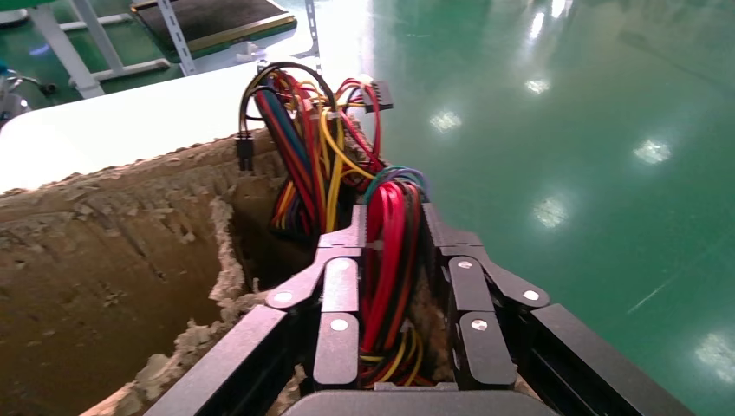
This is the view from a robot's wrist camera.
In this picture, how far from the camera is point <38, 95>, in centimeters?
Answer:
That's 185.1 cm.
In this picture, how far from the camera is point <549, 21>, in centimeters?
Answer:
Its depth is about 243.2 cm.
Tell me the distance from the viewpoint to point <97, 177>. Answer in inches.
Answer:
Depth: 8.1 in.
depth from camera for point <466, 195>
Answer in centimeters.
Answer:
About 143.1 cm from the camera.
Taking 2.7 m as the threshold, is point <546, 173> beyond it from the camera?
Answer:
no
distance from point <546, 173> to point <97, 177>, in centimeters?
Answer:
Roughly 155.3 cm in a straight line.
